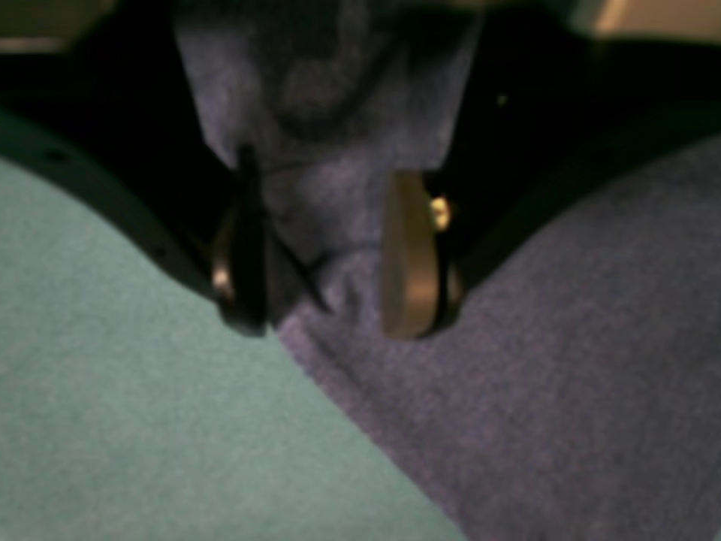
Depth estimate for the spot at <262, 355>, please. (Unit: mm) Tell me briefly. Depth: 111mm.
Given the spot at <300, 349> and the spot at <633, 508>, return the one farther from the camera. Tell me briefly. It would be the spot at <633, 508>.
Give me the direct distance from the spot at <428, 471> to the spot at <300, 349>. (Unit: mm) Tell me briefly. I'd say 55mm.
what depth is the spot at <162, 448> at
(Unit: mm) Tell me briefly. The camera is 105mm from the spot at <162, 448>.
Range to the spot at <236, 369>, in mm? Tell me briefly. Maybe 110mm.
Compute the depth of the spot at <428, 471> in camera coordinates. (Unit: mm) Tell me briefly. Around 121mm.
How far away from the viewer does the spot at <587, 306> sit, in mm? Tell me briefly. About 138mm from the camera.
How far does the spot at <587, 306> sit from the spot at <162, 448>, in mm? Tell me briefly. Approximately 137mm.
